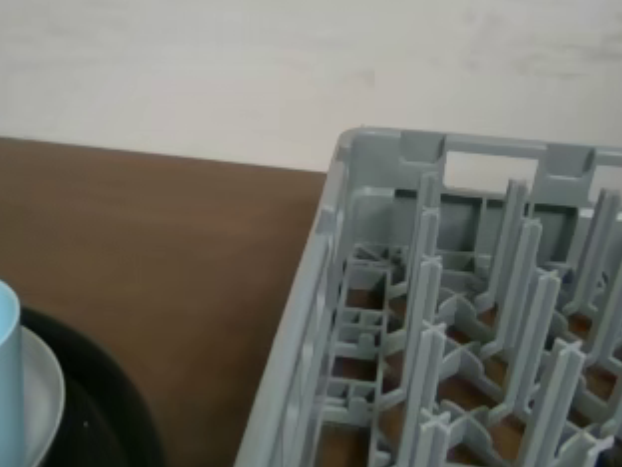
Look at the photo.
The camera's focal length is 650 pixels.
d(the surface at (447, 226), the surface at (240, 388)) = 198 mm
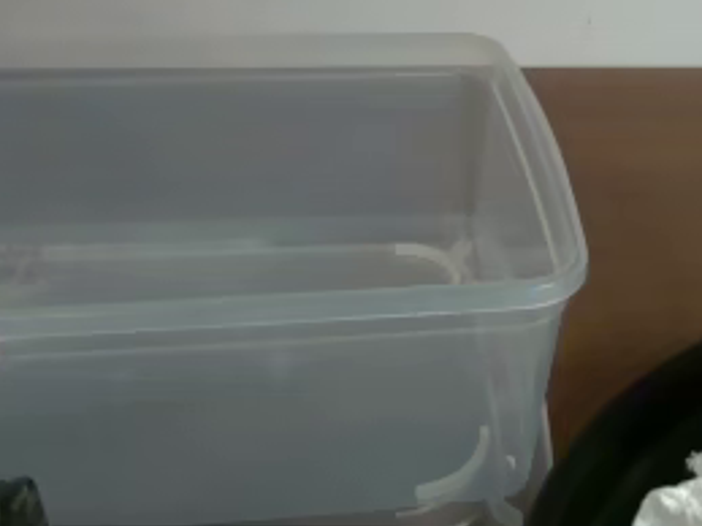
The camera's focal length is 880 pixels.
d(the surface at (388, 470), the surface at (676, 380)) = 119 mm
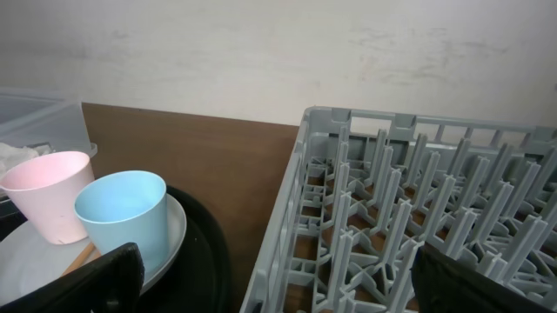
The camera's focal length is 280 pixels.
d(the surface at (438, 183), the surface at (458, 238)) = 171 mm
